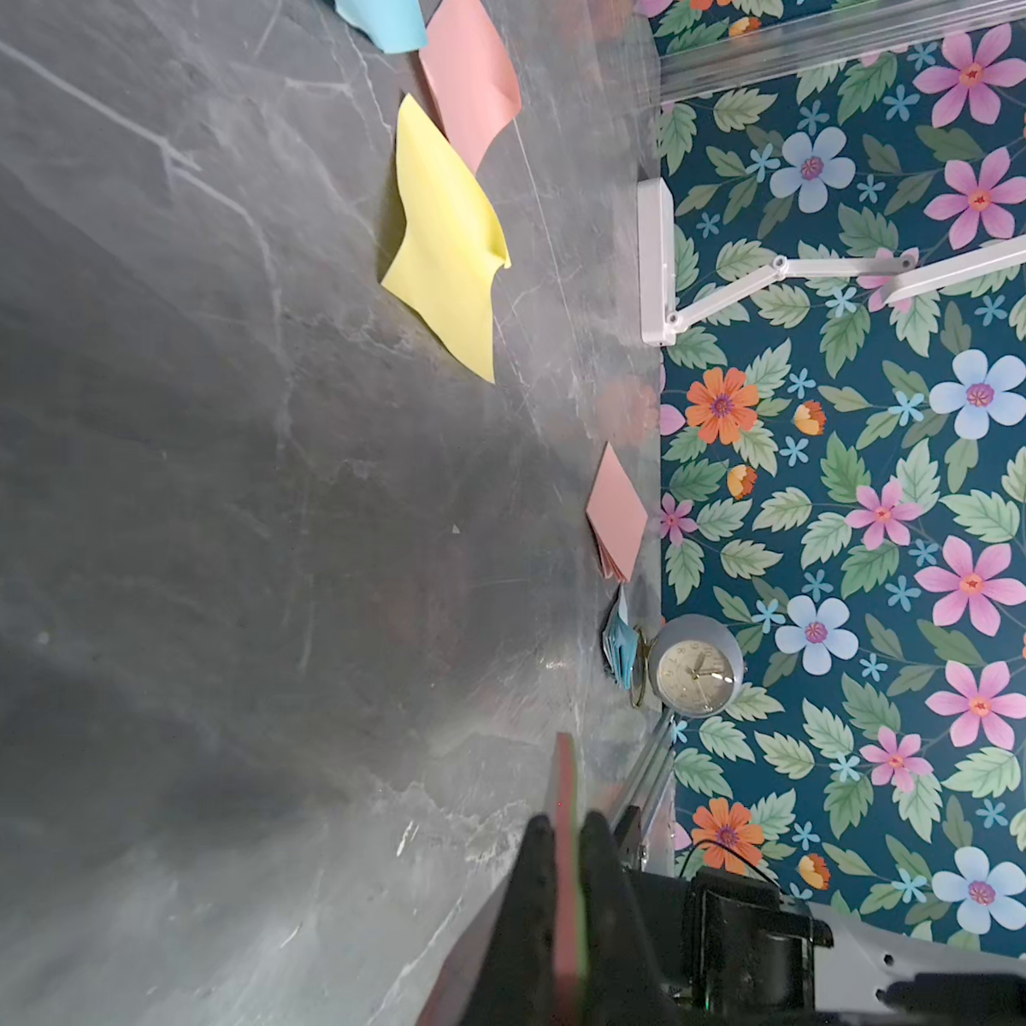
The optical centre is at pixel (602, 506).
(1) Express the location of the small round clock relative to the camera as a 3D vector in m, with the axes being x right, y down, z forward.
Solution: (0.106, 0.128, 0.527)
